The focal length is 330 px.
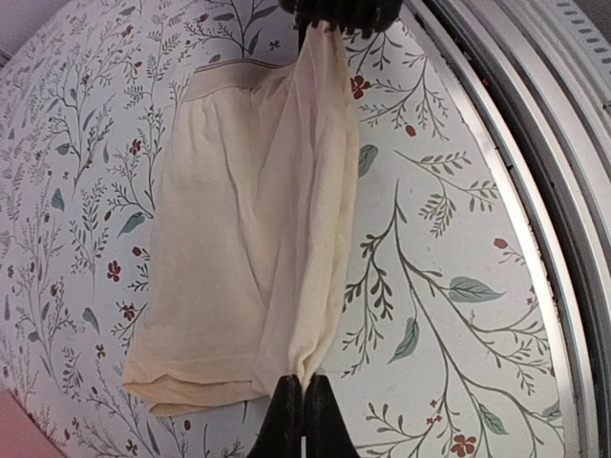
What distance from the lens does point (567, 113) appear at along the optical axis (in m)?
0.16

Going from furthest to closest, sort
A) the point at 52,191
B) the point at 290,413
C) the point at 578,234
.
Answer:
the point at 52,191, the point at 578,234, the point at 290,413

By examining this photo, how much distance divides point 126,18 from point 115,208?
259 mm

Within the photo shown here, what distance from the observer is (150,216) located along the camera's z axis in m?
0.23

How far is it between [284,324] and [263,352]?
0.02 metres

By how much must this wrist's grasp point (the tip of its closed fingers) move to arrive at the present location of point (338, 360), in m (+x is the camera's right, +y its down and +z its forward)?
(0.020, 0.025, 0.080)

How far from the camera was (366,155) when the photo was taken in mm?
194

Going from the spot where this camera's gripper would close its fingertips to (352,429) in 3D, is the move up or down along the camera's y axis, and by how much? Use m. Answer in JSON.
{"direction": "down", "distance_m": 0.067}

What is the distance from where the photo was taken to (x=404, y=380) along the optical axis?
16.2 centimetres

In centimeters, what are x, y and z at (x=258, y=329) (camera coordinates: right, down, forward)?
(-2.6, 6.2, 18.4)

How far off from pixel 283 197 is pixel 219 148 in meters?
0.06

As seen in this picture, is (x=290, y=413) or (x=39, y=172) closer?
(x=290, y=413)

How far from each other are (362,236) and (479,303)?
0.08m

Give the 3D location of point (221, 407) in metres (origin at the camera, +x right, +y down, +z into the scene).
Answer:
(-0.053, 0.119, 0.184)

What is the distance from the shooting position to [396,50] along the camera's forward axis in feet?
0.67

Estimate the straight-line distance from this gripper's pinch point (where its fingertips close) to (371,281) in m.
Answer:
0.10

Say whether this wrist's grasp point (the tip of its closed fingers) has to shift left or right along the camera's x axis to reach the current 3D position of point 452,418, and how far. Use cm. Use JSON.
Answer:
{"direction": "right", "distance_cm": 8.5}

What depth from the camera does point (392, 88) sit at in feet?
0.65

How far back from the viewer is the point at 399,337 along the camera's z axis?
168mm

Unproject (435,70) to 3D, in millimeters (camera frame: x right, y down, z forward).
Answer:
(91, -106, 193)

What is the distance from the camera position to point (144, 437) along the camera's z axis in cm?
19.2

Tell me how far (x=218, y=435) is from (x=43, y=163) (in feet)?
1.11

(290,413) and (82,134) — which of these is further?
(82,134)

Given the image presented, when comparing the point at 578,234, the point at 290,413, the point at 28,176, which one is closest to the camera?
the point at 290,413

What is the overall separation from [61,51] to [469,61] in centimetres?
52.3

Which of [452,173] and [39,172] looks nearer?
[452,173]

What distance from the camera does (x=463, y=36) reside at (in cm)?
20.8
